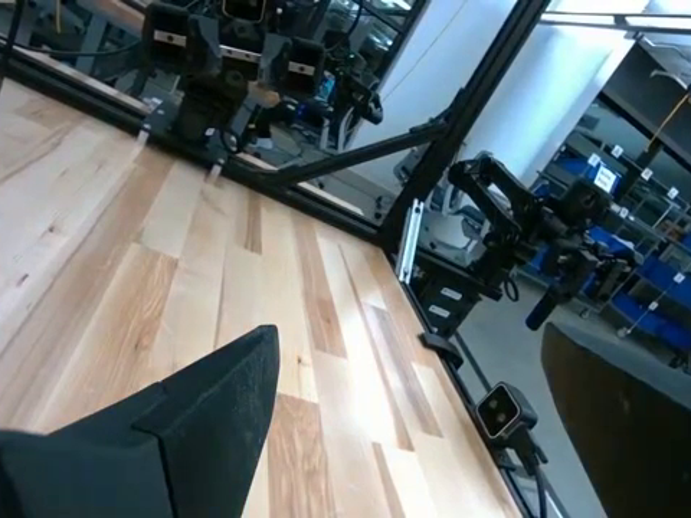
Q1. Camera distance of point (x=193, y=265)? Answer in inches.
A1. Roughly 18.3 in.

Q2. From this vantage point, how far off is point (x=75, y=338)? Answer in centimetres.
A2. Roughly 31.4 cm.

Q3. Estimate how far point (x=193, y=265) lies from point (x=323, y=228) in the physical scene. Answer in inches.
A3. Roughly 13.1 in.

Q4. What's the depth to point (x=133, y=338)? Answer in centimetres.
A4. Roughly 34.1 cm.

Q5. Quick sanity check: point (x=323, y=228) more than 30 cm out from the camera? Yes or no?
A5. Yes.

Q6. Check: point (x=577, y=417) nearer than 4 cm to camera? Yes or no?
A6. No.

